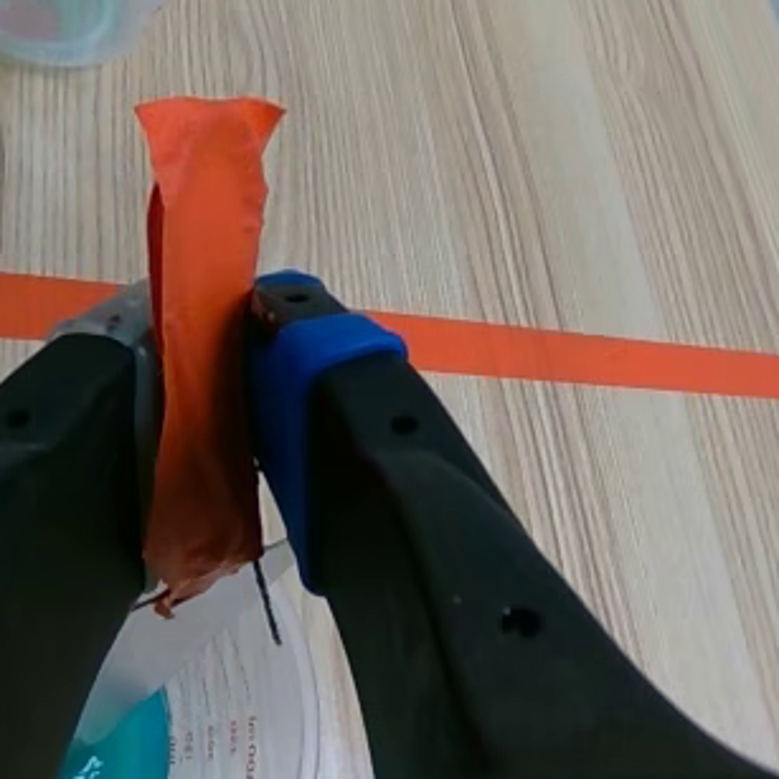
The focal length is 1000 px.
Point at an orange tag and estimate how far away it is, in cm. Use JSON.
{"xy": [204, 229], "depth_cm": 11.7}
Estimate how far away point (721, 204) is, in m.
0.440
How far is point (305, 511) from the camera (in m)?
0.105
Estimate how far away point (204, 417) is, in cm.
11.9
